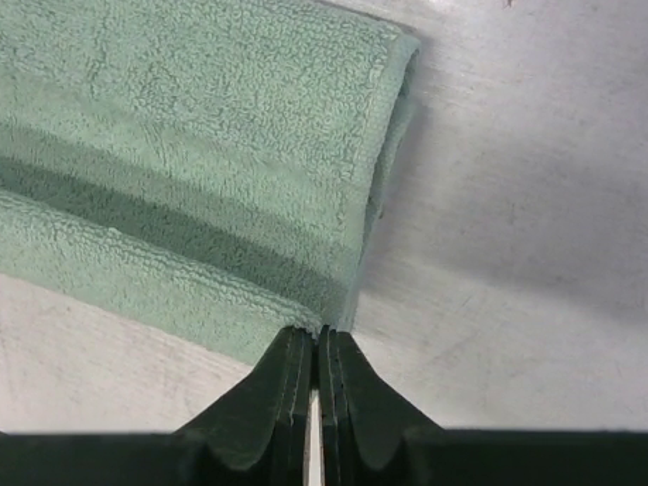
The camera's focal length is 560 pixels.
Camera-wise, pixel (364, 274) or pixel (254, 30), which is closer? Answer: pixel (254, 30)
Could you work out the distance between pixel (364, 274) and pixel (391, 81) (m)? Answer: I'd say 0.066 m.
How far off is pixel (492, 273) from pixel (246, 40) (m)? Answer: Best guess: 0.101 m.
Could you check if pixel (165, 26) is closer to the camera than 0.3 m? Reply YES or NO. Answer: YES
please estimate depth for pixel (391, 81)
[m] Answer: Looks like 0.150 m.
How far is pixel (246, 40) from where the picture was taken (m)? Answer: 0.160 m from the camera.
Distance of pixel (172, 170) from the lens (m)? Answer: The depth is 0.181 m.
